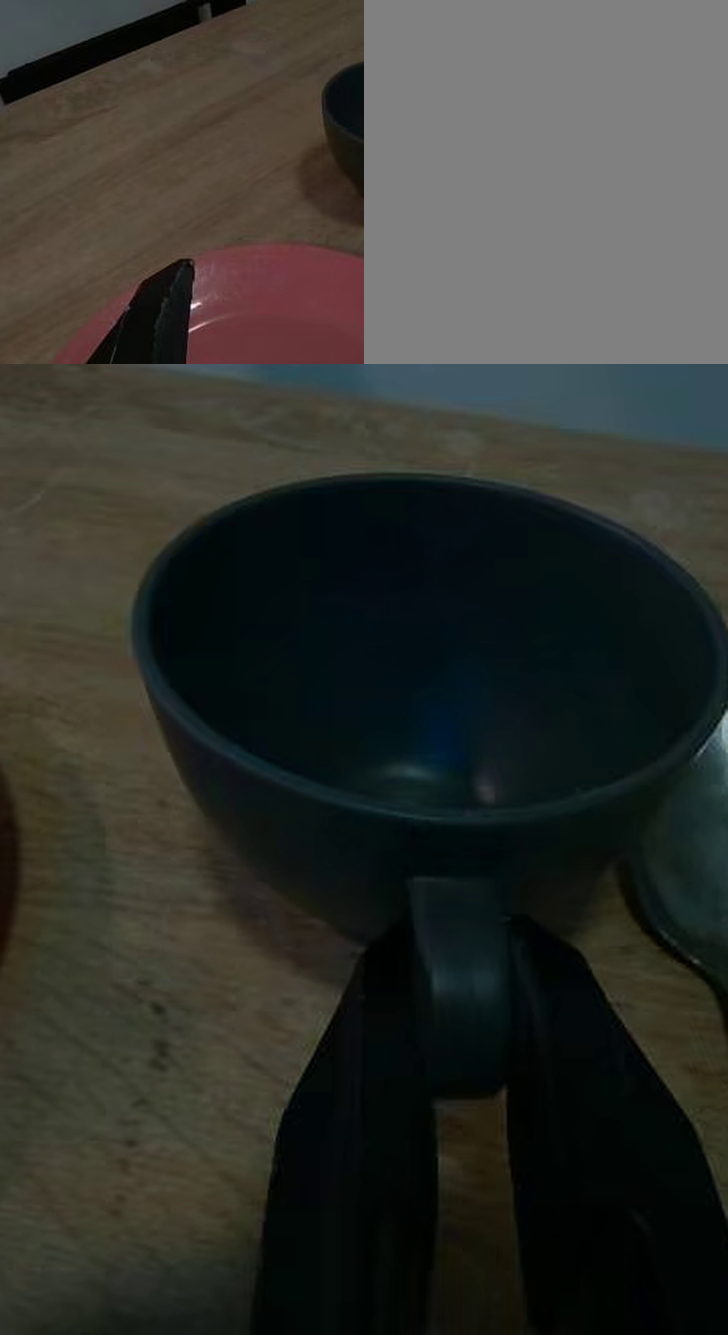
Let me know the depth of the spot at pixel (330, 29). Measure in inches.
~20.5 in.
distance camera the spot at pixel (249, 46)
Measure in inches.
~20.3 in.
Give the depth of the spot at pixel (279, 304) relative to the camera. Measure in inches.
~10.8 in.
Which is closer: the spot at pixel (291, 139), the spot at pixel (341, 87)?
The spot at pixel (341, 87).
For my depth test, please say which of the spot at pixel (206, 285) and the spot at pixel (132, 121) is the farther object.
The spot at pixel (132, 121).
